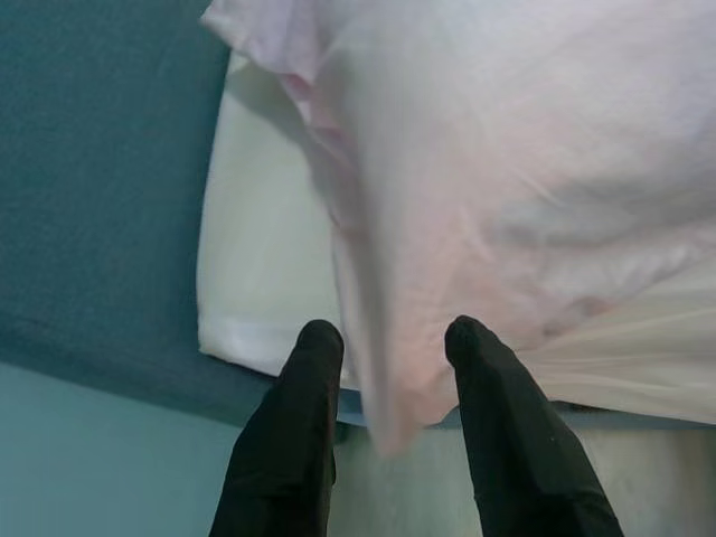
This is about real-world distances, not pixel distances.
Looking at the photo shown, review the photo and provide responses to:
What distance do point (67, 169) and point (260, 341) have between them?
0.552 ft

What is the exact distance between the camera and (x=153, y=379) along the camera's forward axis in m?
0.342

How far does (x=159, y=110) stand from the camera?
1.200 ft

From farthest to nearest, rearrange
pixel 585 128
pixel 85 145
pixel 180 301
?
pixel 180 301 > pixel 85 145 > pixel 585 128

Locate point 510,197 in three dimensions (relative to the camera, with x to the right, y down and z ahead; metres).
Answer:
(0.056, -0.027, 0.171)

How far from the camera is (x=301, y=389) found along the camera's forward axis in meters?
0.077

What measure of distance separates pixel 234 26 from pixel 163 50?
3.05 inches

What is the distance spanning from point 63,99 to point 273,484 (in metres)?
0.329

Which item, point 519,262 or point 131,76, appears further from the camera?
point 131,76

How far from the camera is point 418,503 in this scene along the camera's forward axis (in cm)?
63.2

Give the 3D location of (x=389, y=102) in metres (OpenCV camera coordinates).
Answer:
(0.011, -0.069, 0.188)

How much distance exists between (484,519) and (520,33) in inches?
6.52

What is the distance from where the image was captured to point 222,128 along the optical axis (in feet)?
1.308

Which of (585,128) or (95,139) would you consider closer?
(585,128)

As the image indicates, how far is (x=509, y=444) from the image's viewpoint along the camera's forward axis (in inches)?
2.75

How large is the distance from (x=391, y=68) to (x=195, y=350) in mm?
276

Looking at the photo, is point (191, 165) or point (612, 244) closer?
point (612, 244)

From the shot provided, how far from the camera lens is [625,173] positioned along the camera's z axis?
0.171 meters

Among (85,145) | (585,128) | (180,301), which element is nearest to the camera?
(585,128)

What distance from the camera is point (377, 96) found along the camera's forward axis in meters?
0.194

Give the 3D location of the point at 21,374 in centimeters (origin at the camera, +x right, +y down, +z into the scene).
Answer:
(-25.4, 7.9, 33.9)

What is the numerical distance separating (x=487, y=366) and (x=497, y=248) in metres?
0.101

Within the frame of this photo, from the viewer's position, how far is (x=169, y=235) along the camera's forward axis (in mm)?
362
